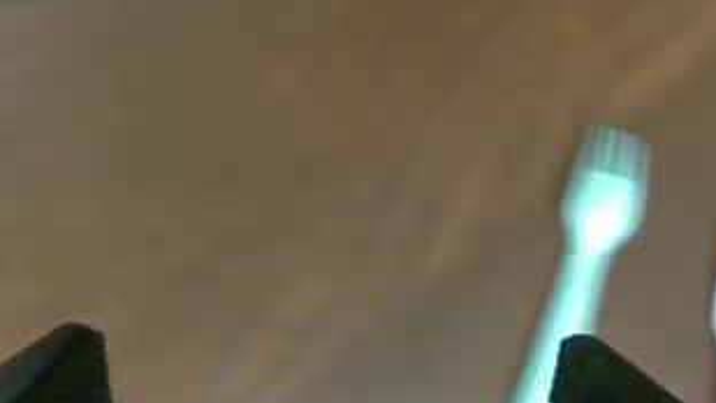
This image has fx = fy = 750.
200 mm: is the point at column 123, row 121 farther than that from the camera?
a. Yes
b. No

a

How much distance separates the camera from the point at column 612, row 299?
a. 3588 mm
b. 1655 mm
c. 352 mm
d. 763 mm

c

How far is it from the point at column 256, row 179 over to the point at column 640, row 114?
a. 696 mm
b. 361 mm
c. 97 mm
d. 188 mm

d

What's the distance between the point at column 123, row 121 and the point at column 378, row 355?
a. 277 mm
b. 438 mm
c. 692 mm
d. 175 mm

d

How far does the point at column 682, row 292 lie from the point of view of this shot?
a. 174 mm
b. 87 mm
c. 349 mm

c

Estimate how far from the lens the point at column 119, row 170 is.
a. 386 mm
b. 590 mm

a

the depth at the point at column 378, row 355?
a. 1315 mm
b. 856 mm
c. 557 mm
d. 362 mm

d

